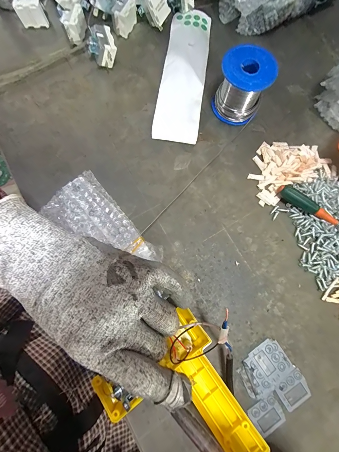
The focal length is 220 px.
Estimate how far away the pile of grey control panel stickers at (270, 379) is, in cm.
23.5
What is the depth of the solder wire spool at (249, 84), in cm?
28.1
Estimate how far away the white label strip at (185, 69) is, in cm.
31.3
